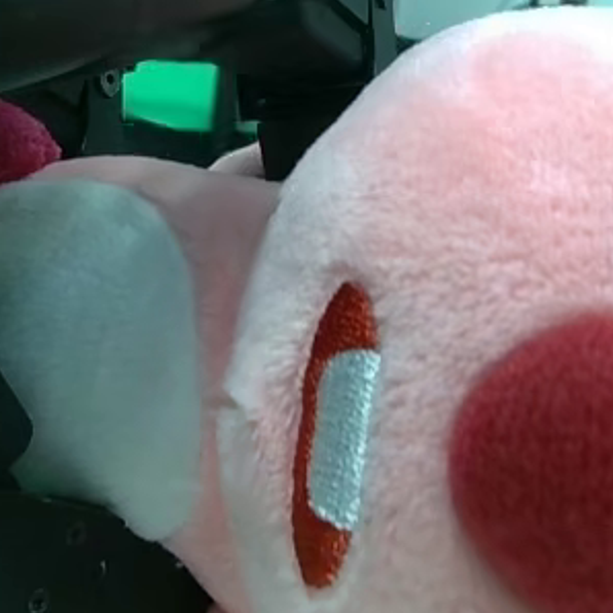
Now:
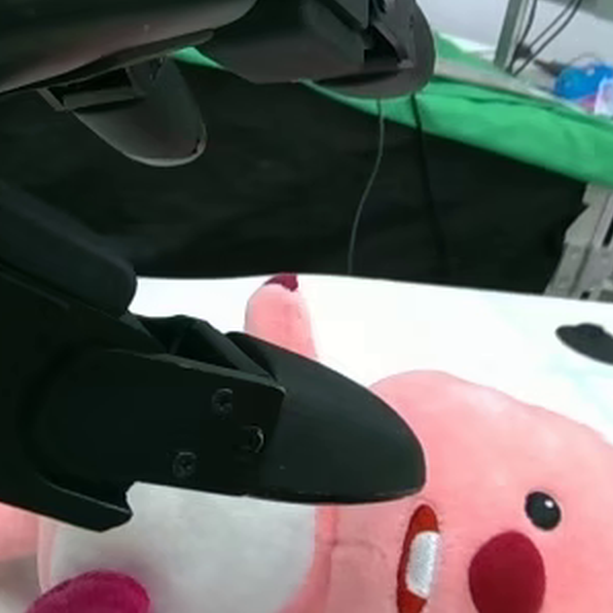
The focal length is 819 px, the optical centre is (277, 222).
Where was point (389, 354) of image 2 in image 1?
out of view
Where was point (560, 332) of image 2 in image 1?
out of view
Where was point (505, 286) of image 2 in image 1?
out of view
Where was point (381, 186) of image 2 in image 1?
out of view
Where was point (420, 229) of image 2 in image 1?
out of view
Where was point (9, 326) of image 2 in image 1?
on the gripper
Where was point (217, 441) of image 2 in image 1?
on the gripper
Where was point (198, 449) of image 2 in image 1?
on the gripper
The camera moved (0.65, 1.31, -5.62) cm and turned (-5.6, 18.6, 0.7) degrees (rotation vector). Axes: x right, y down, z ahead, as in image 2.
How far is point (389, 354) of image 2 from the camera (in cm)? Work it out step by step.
Same point in image 1: out of view, so can't triangulate
Depth by eye ≈ 50.9 cm
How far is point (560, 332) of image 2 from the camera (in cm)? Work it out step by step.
Same point in image 1: out of view, so can't triangulate
Depth by eye ≈ 60.2 cm
